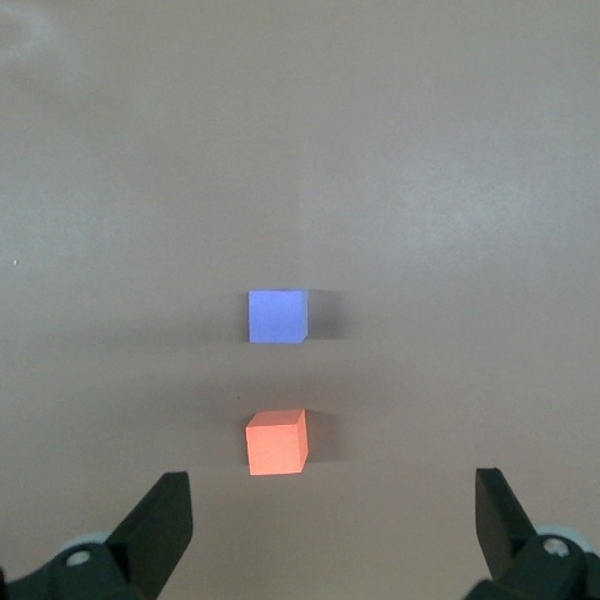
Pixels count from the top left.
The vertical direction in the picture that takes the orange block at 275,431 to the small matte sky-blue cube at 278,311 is up.
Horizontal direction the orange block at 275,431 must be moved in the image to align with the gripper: right.
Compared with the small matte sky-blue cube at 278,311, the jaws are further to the right in the image.
